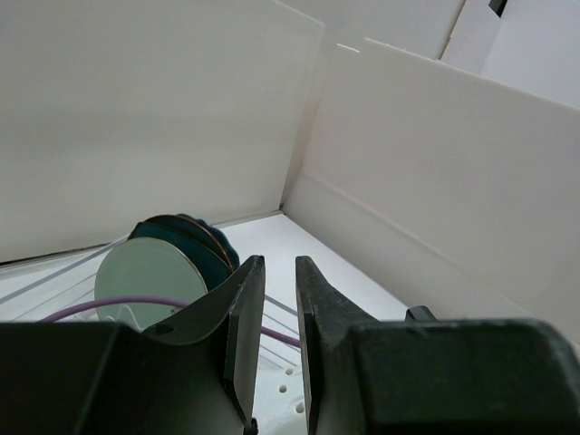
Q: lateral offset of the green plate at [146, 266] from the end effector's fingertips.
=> I'd say 205 mm left.
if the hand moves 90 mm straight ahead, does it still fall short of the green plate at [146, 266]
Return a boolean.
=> True
